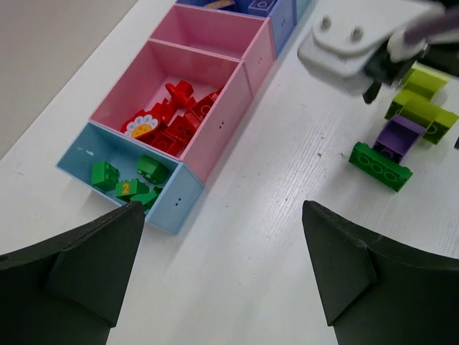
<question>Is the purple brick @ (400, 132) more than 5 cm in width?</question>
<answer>nope</answer>
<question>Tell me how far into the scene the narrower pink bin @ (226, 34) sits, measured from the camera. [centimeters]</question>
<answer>Maybe 42.4 cm.</answer>
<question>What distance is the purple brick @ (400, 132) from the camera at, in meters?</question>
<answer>Around 0.278 m.</answer>
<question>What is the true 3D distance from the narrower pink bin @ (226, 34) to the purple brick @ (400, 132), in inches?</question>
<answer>My estimate is 11.3 in.</answer>
